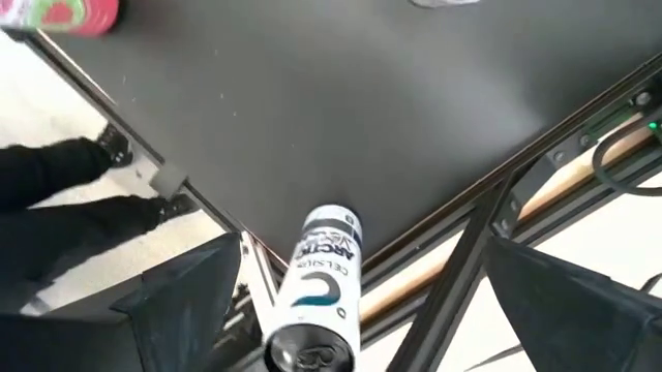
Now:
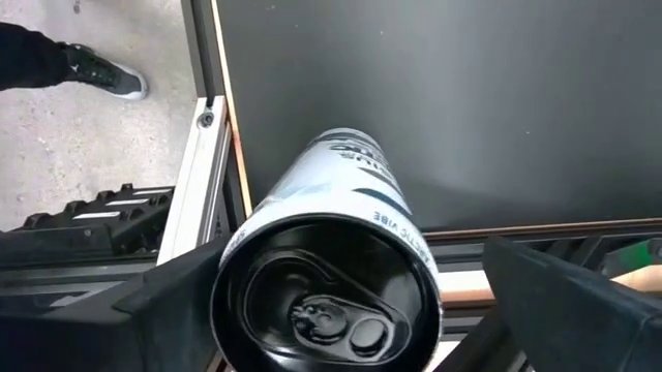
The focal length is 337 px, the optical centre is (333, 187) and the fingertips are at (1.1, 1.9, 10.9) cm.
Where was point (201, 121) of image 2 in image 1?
[244, 252]
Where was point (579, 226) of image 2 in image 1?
[507, 164]
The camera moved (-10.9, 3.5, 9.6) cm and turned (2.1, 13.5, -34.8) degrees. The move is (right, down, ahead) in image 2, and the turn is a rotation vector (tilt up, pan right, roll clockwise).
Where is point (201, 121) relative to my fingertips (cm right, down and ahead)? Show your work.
In image 1: (244, 252)
Lens distortion: small
Without the rotation = (244, 252) rotated by (-2.1, -13.5, 34.8) degrees = (127, 177)
Parallax in x = 127 − 201 = -74 px
Pixels from centre = 127 − 333 = -206 px
Depth = (focal length × move right − pixels from centre × move ahead) / parallax = (337 × (-10.9) − (-206) × 9.6) / (-74) = (-3673.3 − (-1977.6)) / (-74) = -1695.7 / (-74) = 22.9 cm
Right of the camera = (x − centre x) × depth / focal length = (201 − 333) × 22.9 / 337 = -9.0 cm
Down from the camera = (y − centre y) × depth / focal length = (121 − 187) × 22.9 / 337 = -4.5 cm
From the fingertips = (right, down, depth) − fingertips = (-9.0, -4.5, 22.9) − (1.1, 1.9, 10.9) = (-10.1, -6.4, 12.0) cm
Between the fingers? no
